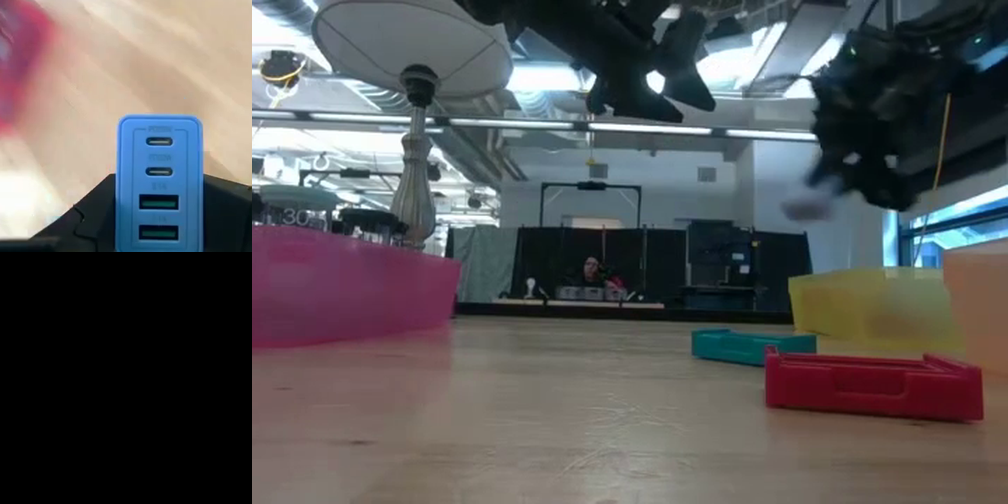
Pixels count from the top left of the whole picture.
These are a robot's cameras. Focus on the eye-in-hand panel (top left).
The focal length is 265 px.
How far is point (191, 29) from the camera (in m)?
0.283
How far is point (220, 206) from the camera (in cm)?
7.3
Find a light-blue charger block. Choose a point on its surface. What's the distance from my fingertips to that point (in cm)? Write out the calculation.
Where the fingertips would meet: at (155, 185), depth ~ 10.9 cm
Light-blue charger block: at (160, 186), depth ~ 8.2 cm
Forward = object depth - fingertip depth = 8.2 - 10.9 = -2.7 cm
Right of the fingertips ~ -0.1 cm
Down from the fingertips ~ -0.4 cm
Distance = sqrt(forward**2 + right**2 + down**2) = sqrt((-2.7)**2 + (-0.1)**2 + (-0.4)**2) = 2.7 cm
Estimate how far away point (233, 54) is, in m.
0.251
